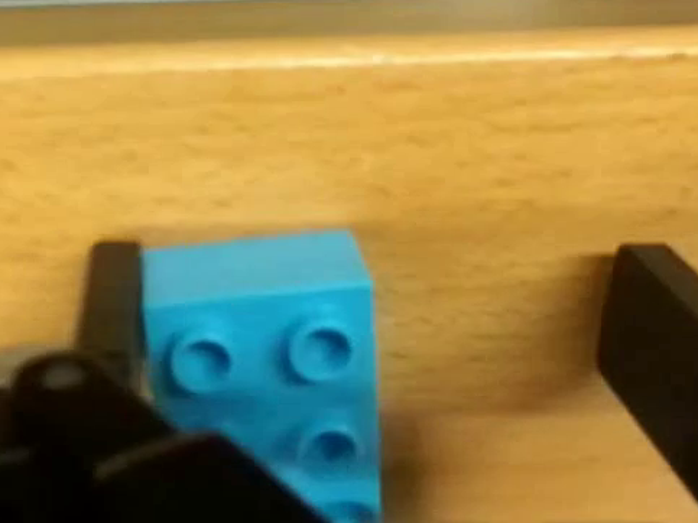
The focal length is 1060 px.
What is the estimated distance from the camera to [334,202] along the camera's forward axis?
162 mm

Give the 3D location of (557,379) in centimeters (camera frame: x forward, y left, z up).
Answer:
(18.5, -3.4, -2.0)

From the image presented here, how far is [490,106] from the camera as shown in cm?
15.9

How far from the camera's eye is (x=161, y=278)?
15.1 cm

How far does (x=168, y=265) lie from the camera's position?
6.07 inches

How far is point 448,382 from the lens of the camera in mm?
181

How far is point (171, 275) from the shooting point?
0.152 m

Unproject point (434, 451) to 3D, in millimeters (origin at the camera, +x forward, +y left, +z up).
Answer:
(188, -14, -33)

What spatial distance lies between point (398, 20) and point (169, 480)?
9.2 centimetres

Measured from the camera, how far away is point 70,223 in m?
0.155

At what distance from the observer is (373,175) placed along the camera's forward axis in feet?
0.527

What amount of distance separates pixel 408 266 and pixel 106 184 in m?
0.049

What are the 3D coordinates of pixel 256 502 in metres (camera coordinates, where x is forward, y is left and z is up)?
(0.090, 0.008, -0.021)

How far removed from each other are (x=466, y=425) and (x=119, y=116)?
0.265 feet

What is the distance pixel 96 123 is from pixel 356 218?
0.042 metres

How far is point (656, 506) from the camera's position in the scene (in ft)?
0.664

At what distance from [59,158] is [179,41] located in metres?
0.024
